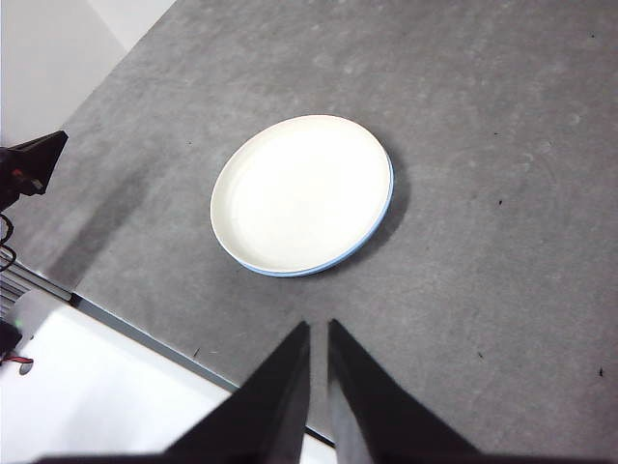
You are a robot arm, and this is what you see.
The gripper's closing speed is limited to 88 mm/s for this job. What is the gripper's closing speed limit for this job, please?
The gripper's closing speed limit is 88 mm/s.
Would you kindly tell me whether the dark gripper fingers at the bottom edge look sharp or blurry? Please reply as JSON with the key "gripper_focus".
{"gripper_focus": "blurry"}
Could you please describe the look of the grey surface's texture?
The grey surface has a mottled look with small dark specks and marks.
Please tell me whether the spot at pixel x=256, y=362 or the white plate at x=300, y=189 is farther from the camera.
The white plate at x=300, y=189.
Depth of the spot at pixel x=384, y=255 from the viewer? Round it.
~42 centimetres.
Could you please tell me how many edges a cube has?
A cube has twelve edges.
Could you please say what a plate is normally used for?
Serving or holding food
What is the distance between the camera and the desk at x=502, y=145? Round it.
~45 centimetres.
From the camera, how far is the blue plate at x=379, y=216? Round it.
~42 centimetres.
